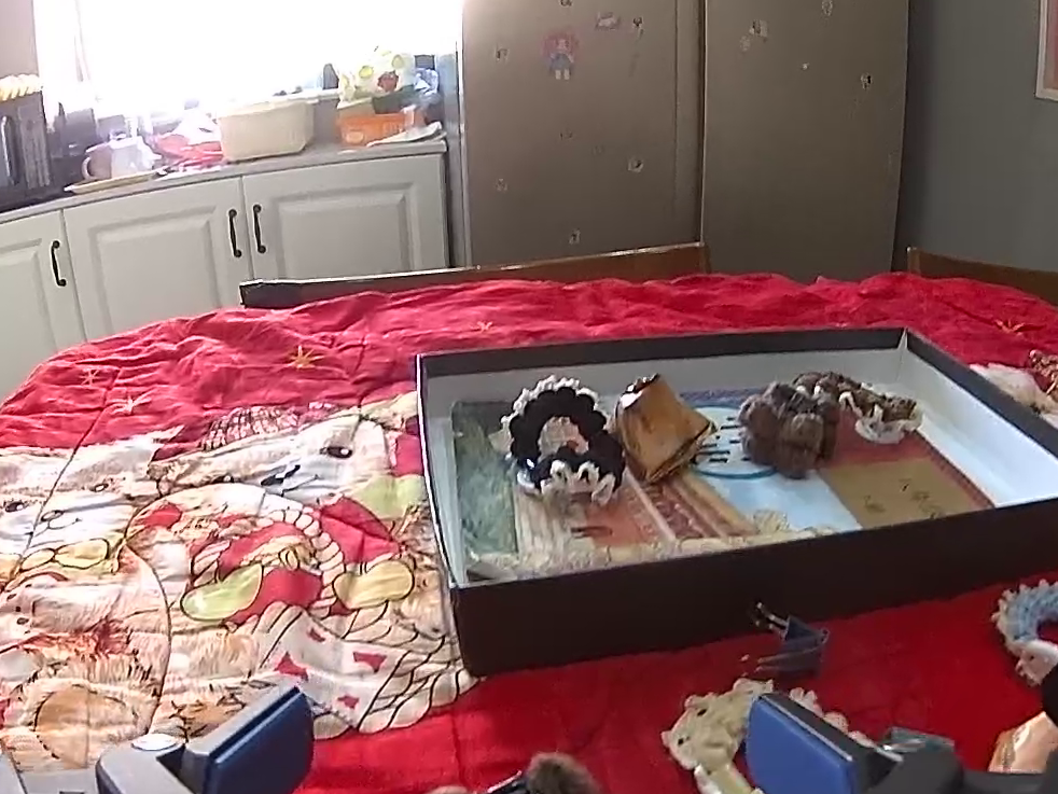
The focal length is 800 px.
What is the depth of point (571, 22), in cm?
122.9
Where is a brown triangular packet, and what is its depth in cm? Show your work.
Location: (660, 442)
Edge pixels: (621, 398), (689, 462)
Size in pixels = √((689 - 621)² + (462 - 398)²) = 93 px
Actual size ≈ 4.6 cm
Depth = focal length × actual size / size in pixels = 800 × 4.6 / 93 = 39.6 cm
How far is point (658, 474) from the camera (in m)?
0.381
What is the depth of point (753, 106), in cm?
135.2
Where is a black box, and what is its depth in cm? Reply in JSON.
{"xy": [763, 576], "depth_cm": 27.8}
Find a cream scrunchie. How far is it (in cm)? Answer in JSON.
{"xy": [720, 749], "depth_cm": 23.0}
